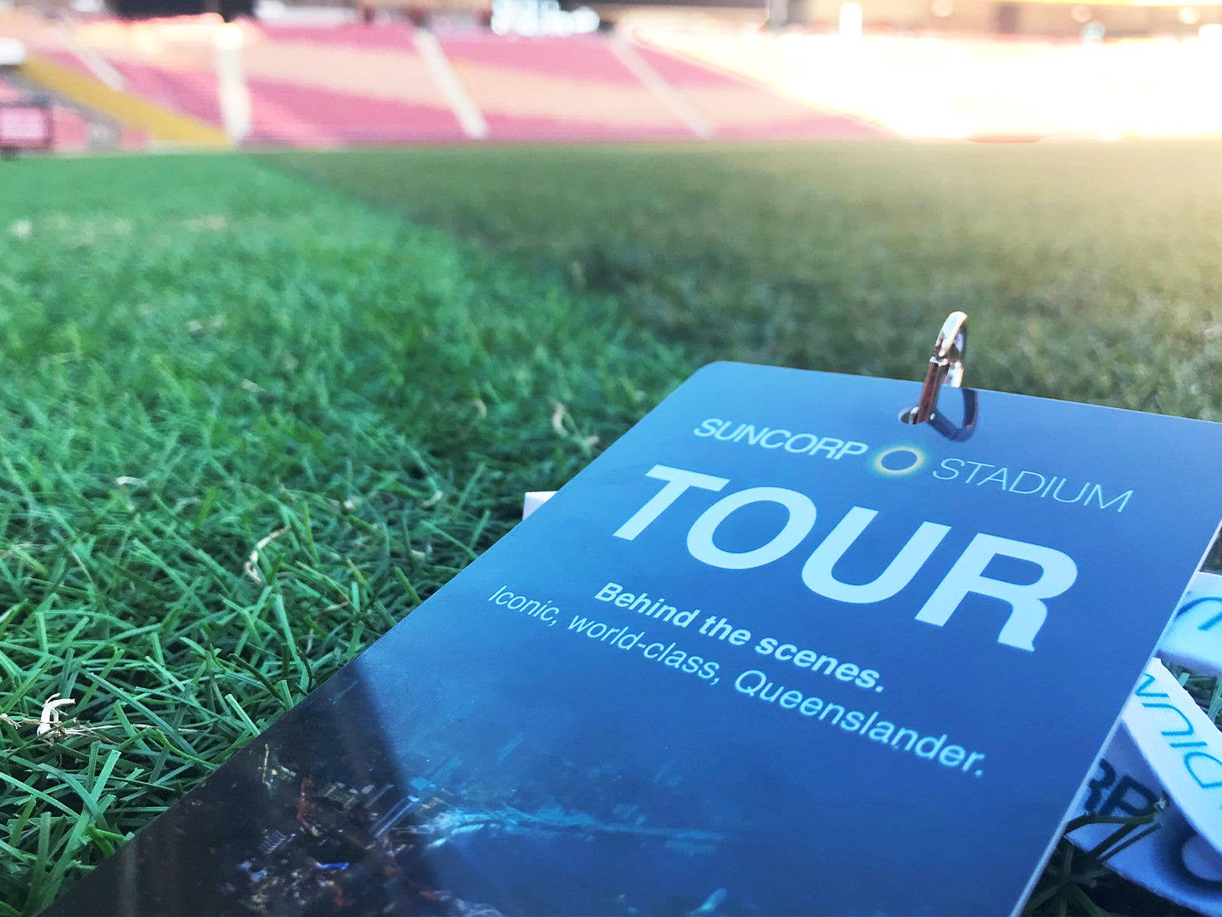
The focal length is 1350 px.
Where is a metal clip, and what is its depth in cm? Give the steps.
Position in the image: (946, 376)
Opposite edges: (939, 432), (956, 312)
Size in pixels = sqrt((956 - 939)^2 + (432 - 312)^2) = 121 px
Actual size: about 1.8 cm
Distance from the camera = focal length * actual size / size in pixels = 1350 * 1.8 / 121 = 20.1 cm
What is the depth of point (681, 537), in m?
0.20
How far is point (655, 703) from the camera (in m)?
0.20
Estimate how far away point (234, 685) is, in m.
0.20
